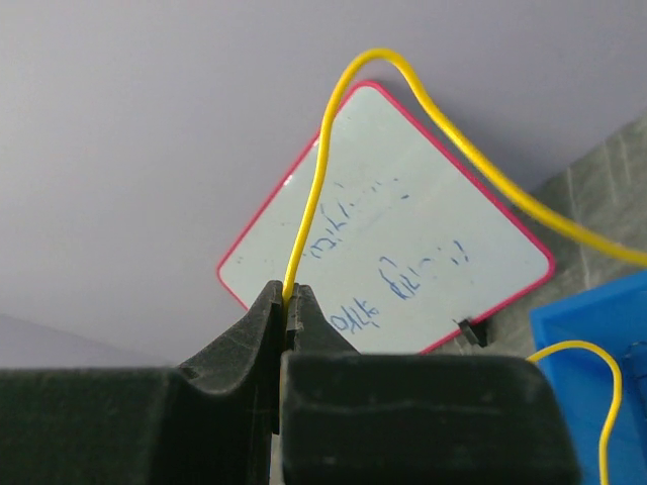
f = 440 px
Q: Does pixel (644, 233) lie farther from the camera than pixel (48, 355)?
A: no
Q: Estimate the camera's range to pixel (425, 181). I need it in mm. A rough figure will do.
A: 496 millimeters
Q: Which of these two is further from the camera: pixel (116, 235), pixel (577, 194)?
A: pixel (116, 235)
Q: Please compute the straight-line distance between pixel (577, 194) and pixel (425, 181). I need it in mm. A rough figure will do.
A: 189 millimeters
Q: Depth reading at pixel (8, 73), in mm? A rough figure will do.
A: 482 millimeters
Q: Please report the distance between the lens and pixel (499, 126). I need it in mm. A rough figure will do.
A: 520 millimeters
